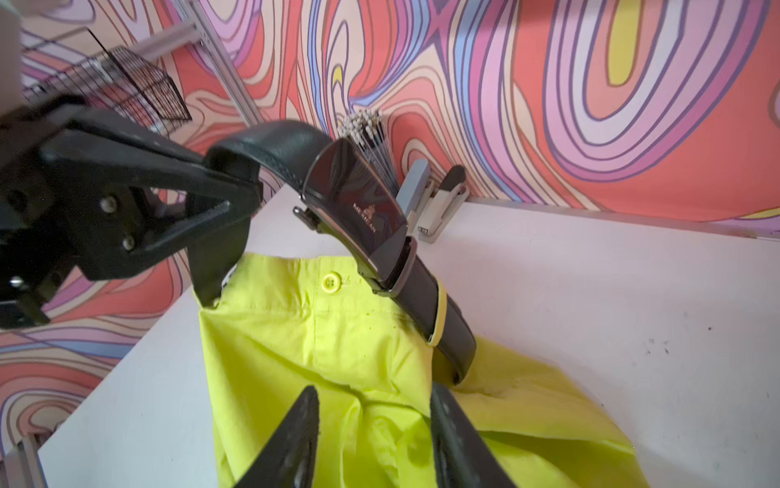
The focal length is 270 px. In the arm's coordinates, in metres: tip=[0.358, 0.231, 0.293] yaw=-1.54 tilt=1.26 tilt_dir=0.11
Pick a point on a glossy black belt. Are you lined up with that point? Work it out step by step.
Glossy black belt: at (353, 210)
Where the gripper would land, going straight down: below the image
Error right in the image ~ -0.010 m
Error up in the image ~ 0.080 m
Image right, in the arm's axes = (cos(yaw), sin(yaw)) = (cos(-1.54), sin(-1.54)) = (0.031, -1.000)
Image up, in the arm's axes = (-sin(yaw), cos(yaw)) = (1.000, 0.031)
Move = error right * image right + error up * image up = -0.010 * (0.031, -1.000) + 0.080 * (1.000, 0.031) = (0.080, 0.012) m
Target = tip + move = (0.358, 0.231) + (0.080, 0.012) = (0.438, 0.243) m
Distance to move = sqrt(0.080**2 + 0.012**2) = 0.081 m
Lined up (within 0.02 m)? 0.081 >= 0.02, so no
